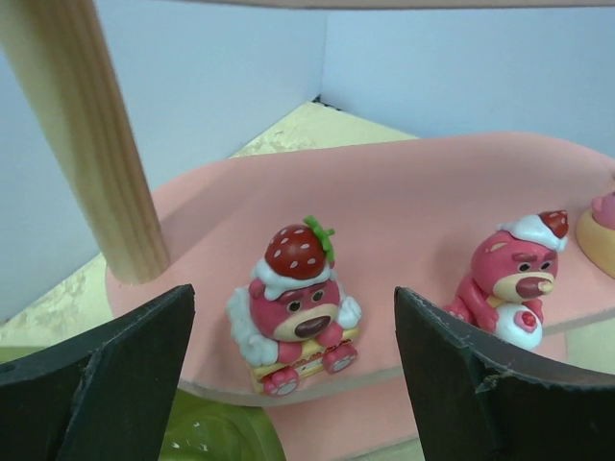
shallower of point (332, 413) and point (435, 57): point (332, 413)
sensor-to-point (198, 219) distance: 229 mm
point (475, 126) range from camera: 685 mm
